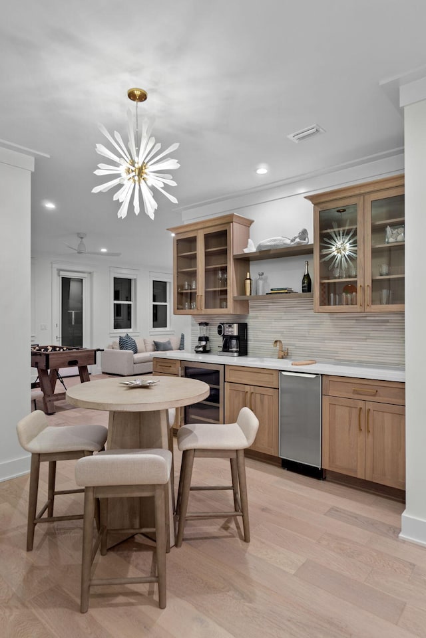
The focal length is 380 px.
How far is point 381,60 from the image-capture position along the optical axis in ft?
6.88

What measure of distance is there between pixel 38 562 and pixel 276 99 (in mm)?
3064

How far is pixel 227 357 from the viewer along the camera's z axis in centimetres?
407

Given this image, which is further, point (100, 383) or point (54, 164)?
point (54, 164)

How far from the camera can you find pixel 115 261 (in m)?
9.05

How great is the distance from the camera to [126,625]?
164 cm

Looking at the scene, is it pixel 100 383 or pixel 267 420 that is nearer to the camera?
pixel 100 383

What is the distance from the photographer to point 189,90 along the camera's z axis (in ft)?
7.66

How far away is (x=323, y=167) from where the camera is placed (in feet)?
11.6

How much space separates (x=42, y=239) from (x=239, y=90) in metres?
5.40

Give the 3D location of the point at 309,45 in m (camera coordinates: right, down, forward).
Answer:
(0.50, -1.41, 1.96)

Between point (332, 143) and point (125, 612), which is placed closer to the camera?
point (125, 612)

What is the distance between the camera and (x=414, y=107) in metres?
2.31

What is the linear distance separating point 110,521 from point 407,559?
5.50ft

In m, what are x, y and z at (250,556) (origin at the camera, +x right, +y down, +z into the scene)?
(0.21, 1.32, 2.12)

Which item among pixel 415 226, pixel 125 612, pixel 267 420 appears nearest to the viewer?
pixel 125 612

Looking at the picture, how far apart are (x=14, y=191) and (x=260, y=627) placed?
342 cm

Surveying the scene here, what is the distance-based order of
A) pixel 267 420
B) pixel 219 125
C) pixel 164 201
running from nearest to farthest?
1. pixel 219 125
2. pixel 267 420
3. pixel 164 201

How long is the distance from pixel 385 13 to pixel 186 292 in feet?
10.3

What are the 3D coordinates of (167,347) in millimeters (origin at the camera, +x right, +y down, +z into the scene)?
(-1109, 704, 9305)

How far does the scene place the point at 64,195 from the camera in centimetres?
438

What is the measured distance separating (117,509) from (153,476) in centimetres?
72

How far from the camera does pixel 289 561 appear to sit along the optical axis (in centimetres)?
208
